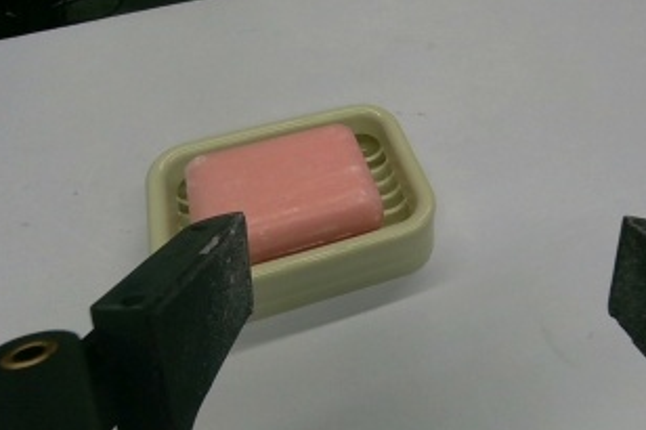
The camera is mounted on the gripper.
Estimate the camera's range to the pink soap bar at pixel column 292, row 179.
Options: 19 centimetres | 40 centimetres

19 centimetres

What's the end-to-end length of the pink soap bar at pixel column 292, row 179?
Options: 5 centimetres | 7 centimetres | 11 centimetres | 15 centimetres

7 centimetres

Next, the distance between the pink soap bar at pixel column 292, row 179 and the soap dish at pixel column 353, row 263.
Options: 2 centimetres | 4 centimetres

4 centimetres

